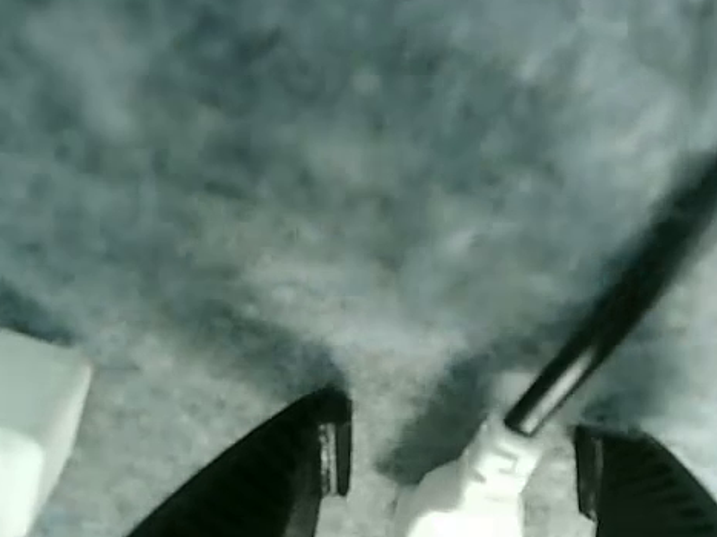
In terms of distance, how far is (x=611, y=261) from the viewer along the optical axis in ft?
0.313

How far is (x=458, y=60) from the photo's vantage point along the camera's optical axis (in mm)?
81

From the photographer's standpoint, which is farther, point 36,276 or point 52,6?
point 36,276

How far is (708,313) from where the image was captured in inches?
3.87

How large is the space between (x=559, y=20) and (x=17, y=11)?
6.2 cm

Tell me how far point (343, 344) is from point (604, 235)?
43mm

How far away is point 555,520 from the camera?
5.18 inches

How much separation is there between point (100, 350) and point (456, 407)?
5.8cm

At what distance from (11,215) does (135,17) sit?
3.6cm

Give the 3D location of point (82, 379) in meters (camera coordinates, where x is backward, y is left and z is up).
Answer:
(-0.122, 0.047, -0.019)

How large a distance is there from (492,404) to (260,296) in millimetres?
42

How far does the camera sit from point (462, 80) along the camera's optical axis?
8.2cm

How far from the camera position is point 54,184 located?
0.315 ft

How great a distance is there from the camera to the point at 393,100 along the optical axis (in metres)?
0.084

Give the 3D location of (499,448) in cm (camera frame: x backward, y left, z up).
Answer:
(-11.3, -2.3, -3.0)

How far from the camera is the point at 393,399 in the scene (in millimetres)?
115

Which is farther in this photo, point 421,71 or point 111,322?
point 111,322

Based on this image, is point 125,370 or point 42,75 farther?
point 125,370

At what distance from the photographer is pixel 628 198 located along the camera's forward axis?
0.090m

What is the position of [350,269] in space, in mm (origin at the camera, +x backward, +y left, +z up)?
(-100, 1, 0)
